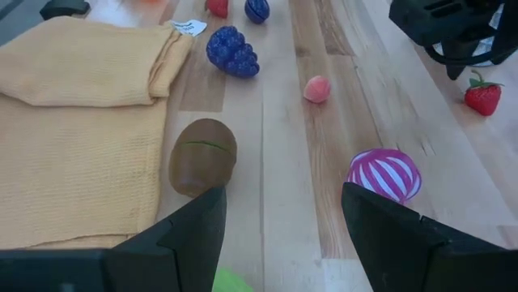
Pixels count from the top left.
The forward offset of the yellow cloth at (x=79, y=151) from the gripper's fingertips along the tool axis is 119 mm.
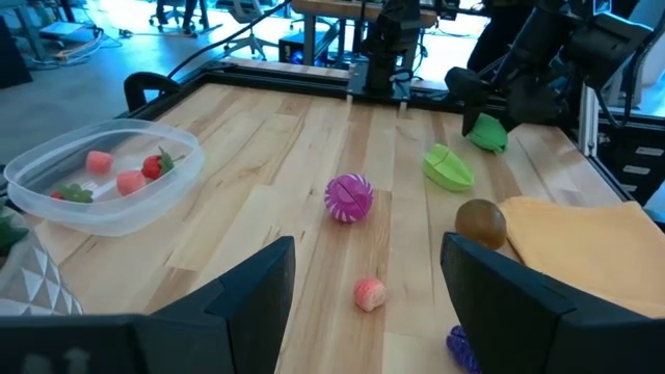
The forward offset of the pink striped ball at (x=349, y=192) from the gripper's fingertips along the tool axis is 249 mm.
